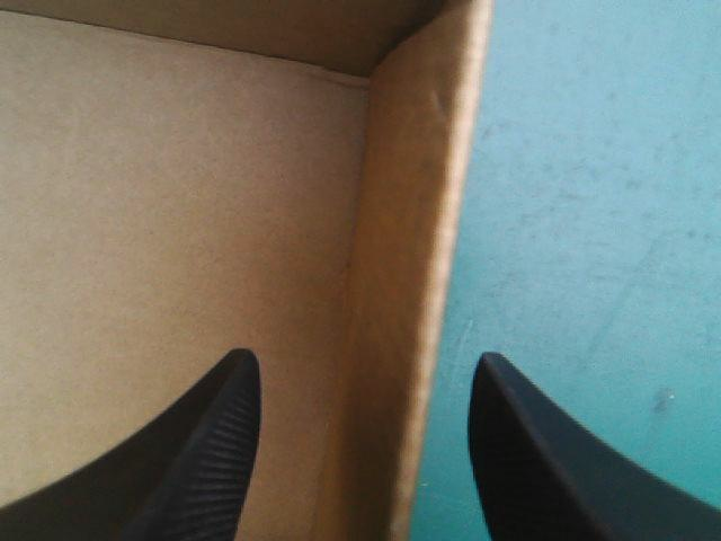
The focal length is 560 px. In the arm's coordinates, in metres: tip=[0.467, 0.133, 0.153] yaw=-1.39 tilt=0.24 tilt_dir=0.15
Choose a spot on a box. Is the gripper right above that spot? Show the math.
Box: at (231, 175)
Going straight down, the gripper lands at: (361, 327)
Gap right in the picture ≈ -0.041 m
Gap up in the picture ≈ 0.046 m
Picture right, in the arm's axes = (cos(yaw), sin(yaw)) = (cos(-1.39), sin(-1.39)) = (0.180, -0.984)
Picture up, in the arm's axes = (-sin(yaw), cos(yaw)) = (0.984, 0.180)
Move = gap right * picture right + gap up * picture up = -0.041 * (0.180, -0.984) + 0.046 * (0.984, 0.180) = (0.038, 0.049) m
Goal = tip + move = (0.467, 0.133) + (0.038, 0.049) = (0.505, 0.182) m
Distance to move = sqrt(0.038^2 + 0.049^2) = 0.062 m
Lined up (within 0.02 m)? 0.062 >= 0.02, so no
